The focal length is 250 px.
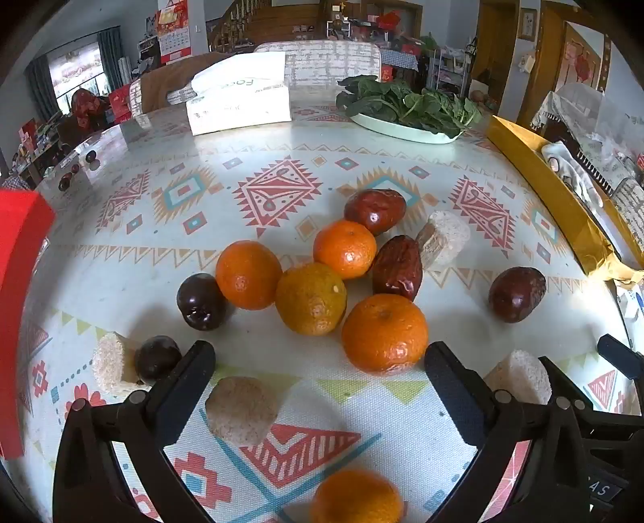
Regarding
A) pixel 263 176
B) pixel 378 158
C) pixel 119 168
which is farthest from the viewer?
pixel 119 168

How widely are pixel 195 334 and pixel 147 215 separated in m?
0.136

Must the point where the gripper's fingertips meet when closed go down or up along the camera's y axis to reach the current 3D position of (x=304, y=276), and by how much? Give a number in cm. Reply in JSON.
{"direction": "up", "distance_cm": 3.3}

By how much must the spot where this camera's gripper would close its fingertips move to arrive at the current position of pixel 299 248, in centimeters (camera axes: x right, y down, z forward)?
(-1.3, -4.9, 2.2)

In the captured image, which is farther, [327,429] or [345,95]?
[345,95]

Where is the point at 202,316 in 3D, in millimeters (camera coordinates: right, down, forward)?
(-55, 21, 105)

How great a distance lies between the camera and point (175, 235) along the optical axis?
161 mm

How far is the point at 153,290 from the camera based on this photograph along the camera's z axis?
13.3 centimetres

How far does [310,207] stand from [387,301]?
10.5cm

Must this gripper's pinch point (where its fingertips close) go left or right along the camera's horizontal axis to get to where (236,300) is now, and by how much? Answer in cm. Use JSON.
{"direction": "left", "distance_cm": 3.9}

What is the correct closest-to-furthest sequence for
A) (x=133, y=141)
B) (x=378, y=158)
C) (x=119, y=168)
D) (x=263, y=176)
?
(x=263, y=176)
(x=378, y=158)
(x=119, y=168)
(x=133, y=141)

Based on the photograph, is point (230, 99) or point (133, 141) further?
point (133, 141)

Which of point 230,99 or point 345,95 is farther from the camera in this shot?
point 345,95

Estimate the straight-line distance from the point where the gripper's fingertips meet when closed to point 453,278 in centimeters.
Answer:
8.9

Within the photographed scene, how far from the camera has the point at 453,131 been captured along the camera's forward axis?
0.716 feet

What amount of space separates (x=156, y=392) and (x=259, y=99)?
316mm

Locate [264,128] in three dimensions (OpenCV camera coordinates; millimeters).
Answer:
(-72, -182, 274)

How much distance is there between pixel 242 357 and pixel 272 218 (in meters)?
0.098

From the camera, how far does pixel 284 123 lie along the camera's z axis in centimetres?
28.4

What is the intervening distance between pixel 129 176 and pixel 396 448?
1.221 ft

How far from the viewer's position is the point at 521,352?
3.11 inches

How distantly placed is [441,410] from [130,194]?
0.325m

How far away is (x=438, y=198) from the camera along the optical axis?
188 mm

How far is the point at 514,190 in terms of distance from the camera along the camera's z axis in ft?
0.696

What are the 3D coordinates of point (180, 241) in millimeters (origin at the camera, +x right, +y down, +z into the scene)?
(-102, -22, 158)

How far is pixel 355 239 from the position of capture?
0.121 metres

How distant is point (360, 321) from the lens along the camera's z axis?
0.094 meters
